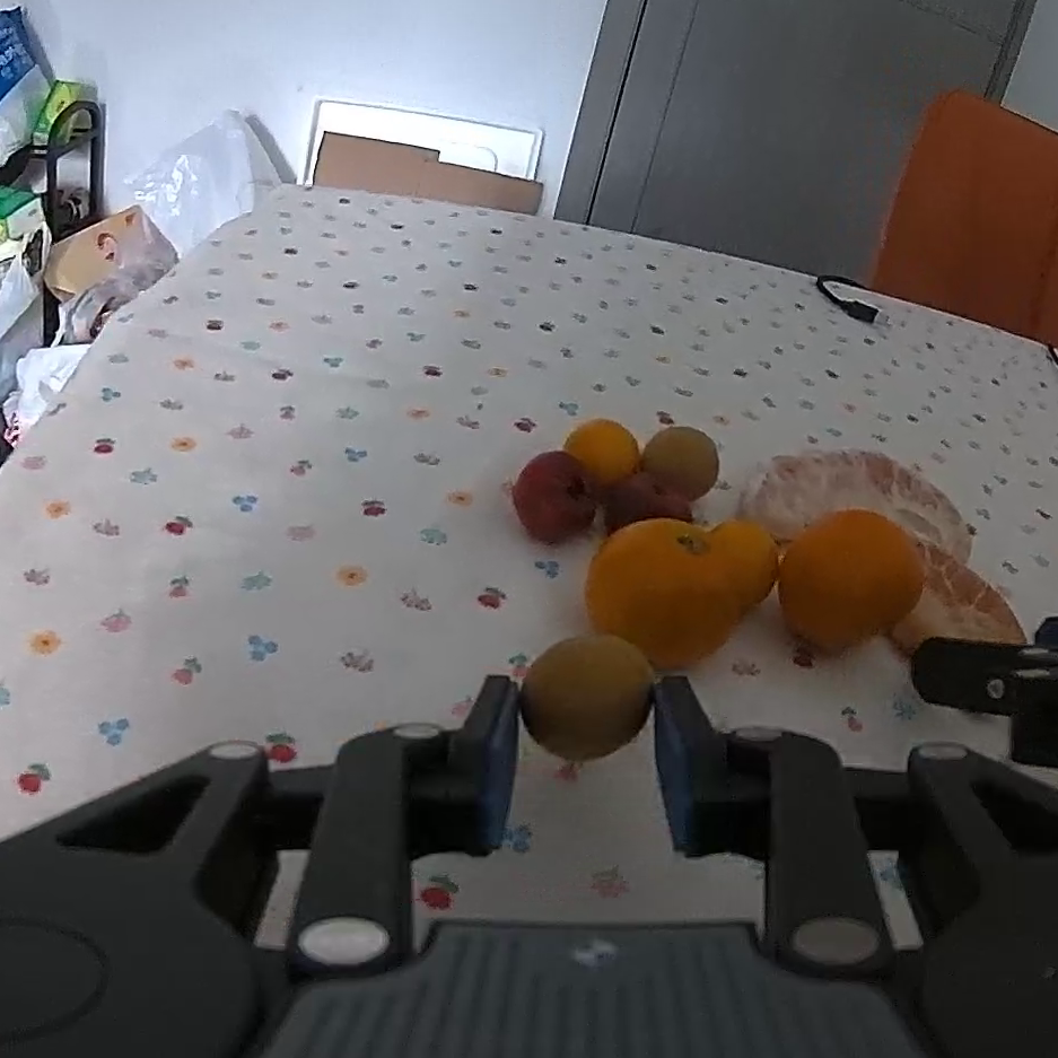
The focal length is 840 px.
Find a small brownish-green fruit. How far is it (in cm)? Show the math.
Location: (587, 698)
Edges: (560, 756), (613, 636)
Span in pixels = √((613 - 560)² + (756 - 636)²) = 131 px
Real span ≈ 2.4 cm
Distance = focal length · real span / span in pixels = 840 · 2.4 / 131 = 15.4 cm
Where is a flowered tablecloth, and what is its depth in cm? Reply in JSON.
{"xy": [331, 466], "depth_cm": 24.7}
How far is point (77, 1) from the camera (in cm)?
126.0
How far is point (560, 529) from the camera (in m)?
0.24
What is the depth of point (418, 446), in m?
0.27
